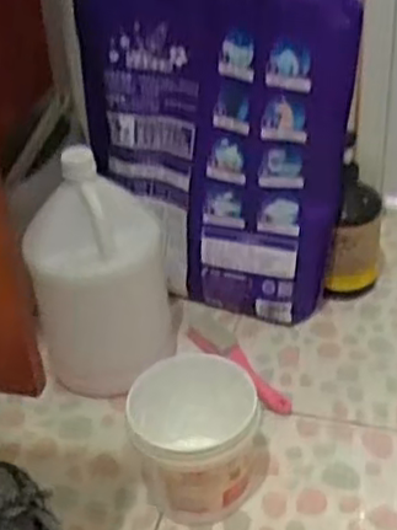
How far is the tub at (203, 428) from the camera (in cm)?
79.2
